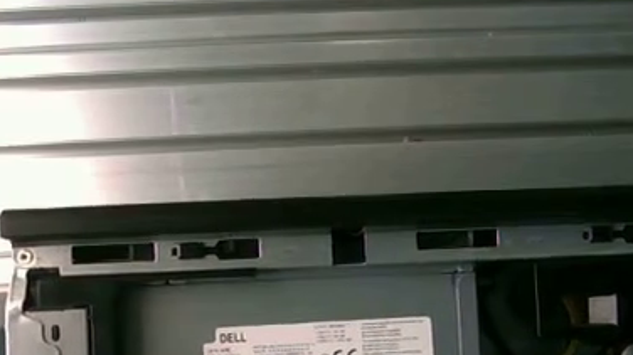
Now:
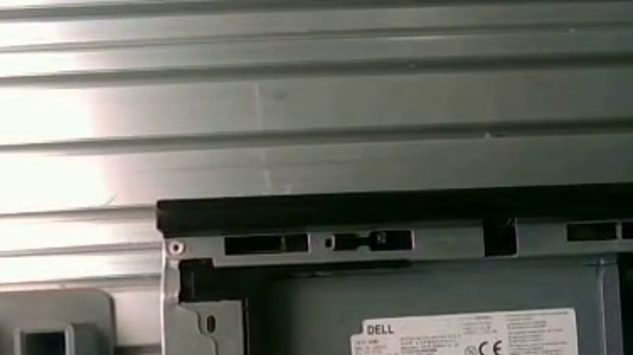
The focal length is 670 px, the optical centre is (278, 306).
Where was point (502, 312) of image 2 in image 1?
[357, 320]
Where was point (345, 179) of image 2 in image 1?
[260, 184]
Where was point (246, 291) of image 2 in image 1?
[93, 300]
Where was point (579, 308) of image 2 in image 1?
[435, 316]
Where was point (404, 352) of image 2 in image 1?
out of view
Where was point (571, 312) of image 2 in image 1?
[427, 320]
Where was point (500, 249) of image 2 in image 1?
[348, 258]
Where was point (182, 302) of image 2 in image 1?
[26, 311]
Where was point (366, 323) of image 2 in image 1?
[218, 332]
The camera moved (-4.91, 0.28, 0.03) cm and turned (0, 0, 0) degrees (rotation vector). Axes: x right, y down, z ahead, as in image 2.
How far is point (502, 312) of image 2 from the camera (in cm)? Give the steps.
Match in image 1: (357, 320)
Lens distortion: small
With the camera's turn undone = (357, 320) rotated by (0, 0, 0) degrees = (357, 320)
Disparity in x = 357 - 502 = -145 px
Pixels from centre = 357 - 278 = 79 px
Depth = (focal length * move right - pixels from centre * move ahead) / disparity = (670 * (-4.91) - 79 * 0.03) / (-145) = (-3289.7 - 2.37) / (-145) = -3292.07 / (-145) = 22.7 cm
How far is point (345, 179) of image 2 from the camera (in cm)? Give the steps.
Match in image 1: (260, 184)
Lens distortion: small
With the camera's turn undone = (260, 184) rotated by (0, 0, 0) degrees = (260, 184)
Disparity in x = 260 - 345 = -85 px
Pixels from centre = 260 - 278 = -18 px
Depth = (focal length * move right - pixels from centre * move ahead) / disparity = (670 * (-4.91) - (-18) * 0.03) / (-85) = (-3289.7 - (-0.54)) / (-85) = -3289.16 / (-85) = 38.7 cm
